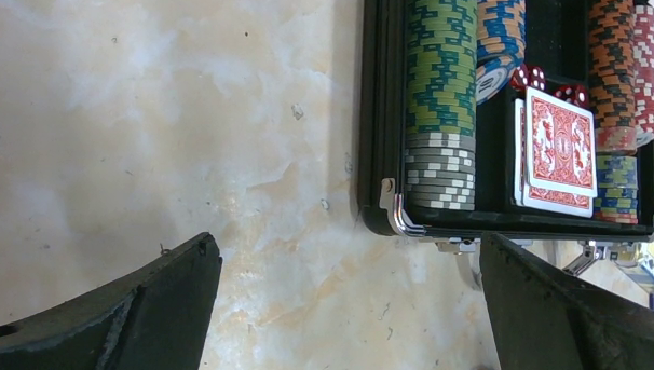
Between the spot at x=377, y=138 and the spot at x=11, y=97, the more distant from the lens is the spot at x=377, y=138.
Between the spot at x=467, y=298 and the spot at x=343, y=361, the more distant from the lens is the spot at x=467, y=298.
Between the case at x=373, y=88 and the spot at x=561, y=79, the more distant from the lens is the spot at x=561, y=79.
